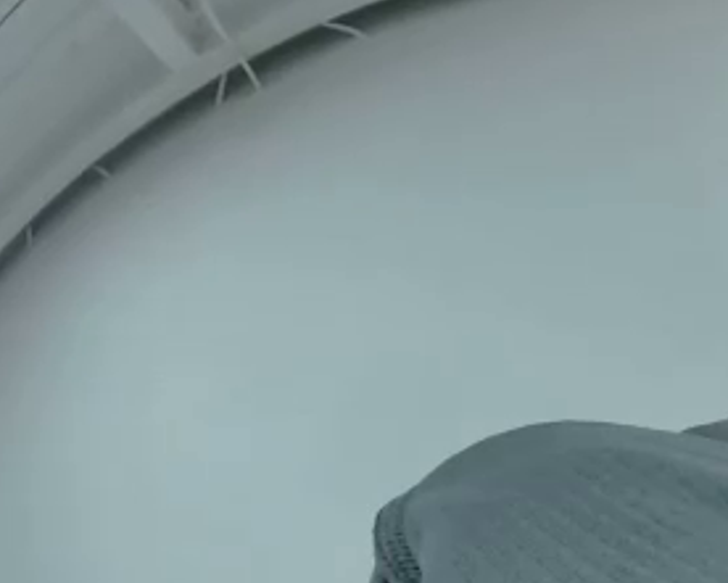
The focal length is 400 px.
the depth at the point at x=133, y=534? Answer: Close to 41.1 inches.
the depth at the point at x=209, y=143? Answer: Close to 56.7 inches.
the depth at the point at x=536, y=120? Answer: Close to 39.4 inches.
